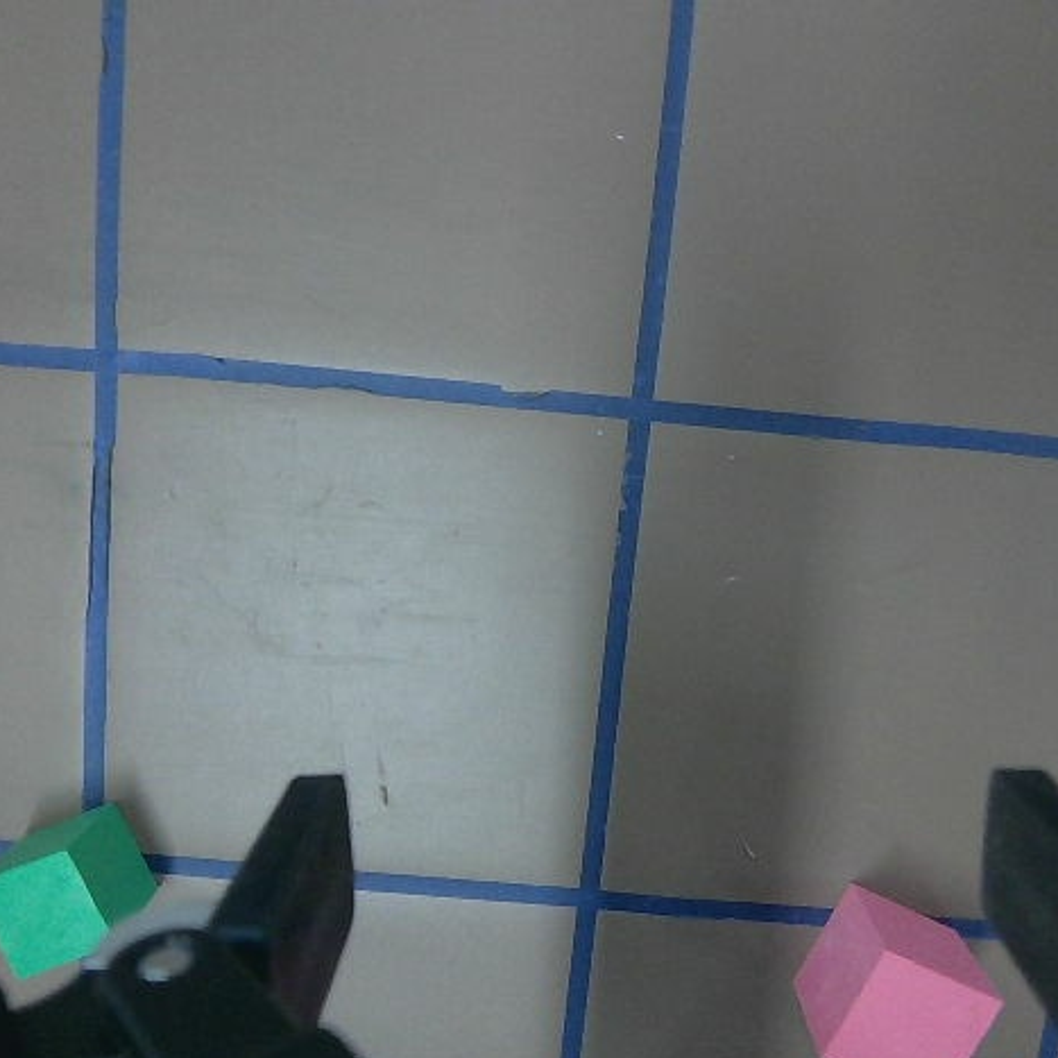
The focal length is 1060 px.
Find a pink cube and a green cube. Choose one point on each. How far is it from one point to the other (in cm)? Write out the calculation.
Pink cube: pixel (896, 991), depth: about 46.1 cm
Green cube: pixel (62, 889), depth: about 45.1 cm
Gap in the image plane: about 36.2 cm
Depth gap = 46.1 - 45.1 = 1.0 cm
Distance = sqrt(gap in the image plane^2 + depth gap^2) = sqrt(36.2^2 + 1.0^2) = 36.2 cm
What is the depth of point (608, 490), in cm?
47.7
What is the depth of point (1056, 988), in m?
0.121
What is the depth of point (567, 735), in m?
0.495
